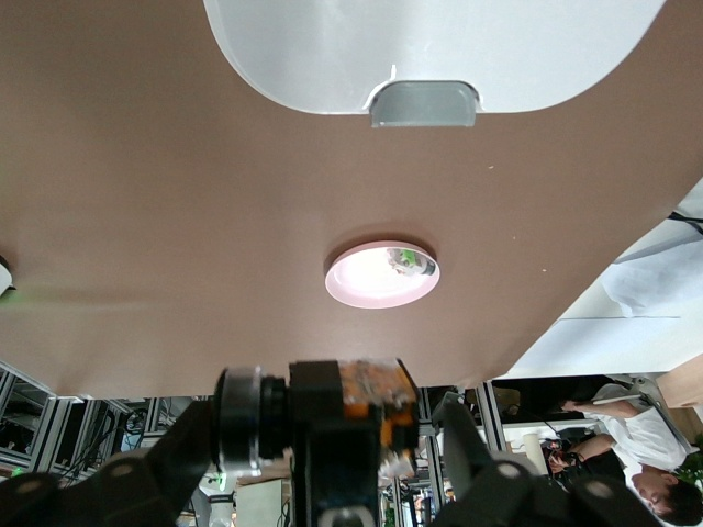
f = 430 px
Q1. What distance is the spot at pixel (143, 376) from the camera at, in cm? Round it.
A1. 102

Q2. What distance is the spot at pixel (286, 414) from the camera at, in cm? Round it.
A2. 14

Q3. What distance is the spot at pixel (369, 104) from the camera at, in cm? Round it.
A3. 25

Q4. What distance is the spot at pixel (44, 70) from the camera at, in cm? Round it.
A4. 38

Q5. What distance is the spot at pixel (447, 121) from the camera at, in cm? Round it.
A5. 25

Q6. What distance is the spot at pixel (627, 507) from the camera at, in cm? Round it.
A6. 9

